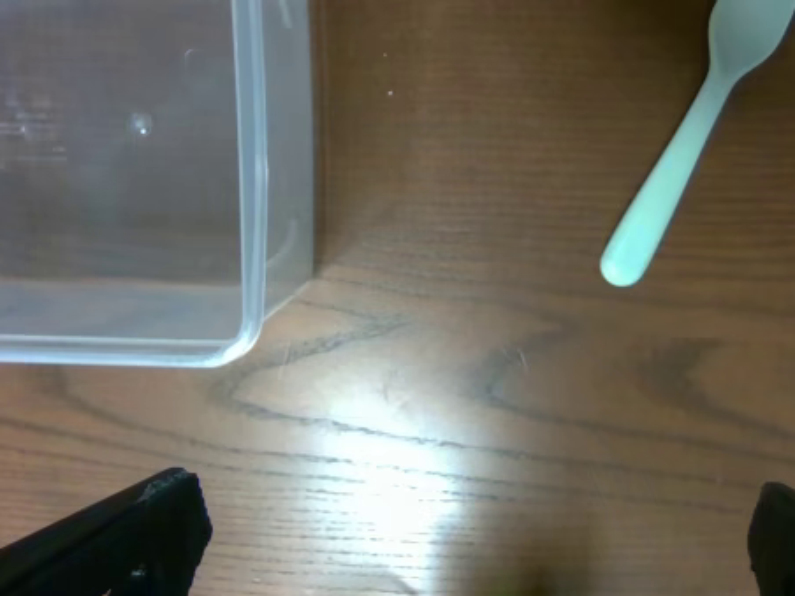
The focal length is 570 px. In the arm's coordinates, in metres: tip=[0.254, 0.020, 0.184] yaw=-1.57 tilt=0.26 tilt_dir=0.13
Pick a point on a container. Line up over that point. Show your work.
Container: pixel (113, 122)
Where the gripper would land: (485, 316)
Error right in the image ≈ -0.183 m
Error up in the image ≈ 0.095 m
Image right, in the arm's axes = (cos(yaw), sin(yaw)) = (cos(-1.57), sin(-1.57)) = (0.001, -1.000)
Image up, in the arm's axes = (-sin(yaw), cos(yaw)) = (1.000, 0.001)
Move = error right × image right + error up × image up = -0.183 × (0.001, -1.000) + 0.095 × (1.000, 0.001) = (0.095, 0.183) m
Goal = tip + move = (0.254, 0.020) + (0.095, 0.183) = (0.349, 0.203) m
Distance to move = √(0.095² + 0.183²) = 0.206 m
Lined up already (within 0.02 m)? 0.206 ≥ 0.02, so no
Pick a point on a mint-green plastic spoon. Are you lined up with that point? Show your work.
Mint-green plastic spoon: pixel (739, 27)
Where the gripper would land: (485, 316)
Error right in the image ≈ 0.112 m
Error up in the image ≈ 0.133 m
Image right, in the arm's axes = (cos(yaw), sin(yaw)) = (cos(-1.57), sin(-1.57)) = (0.001, -1.000)
Image up, in the arm's axes = (-sin(yaw), cos(yaw)) = (1.000, 0.001)
Move = error right × image right + error up × image up = 0.112 × (0.001, -1.000) + 0.133 × (1.000, 0.001) = (0.133, -0.112) m
Goal = tip + move = (0.254, 0.020) + (0.133, -0.112) = (0.387, -0.092) m
Distance to move = √(0.133² + (-0.112)²) = 0.174 m
Lined up (within 0.02 m)? 0.174 ≥ 0.02, so no
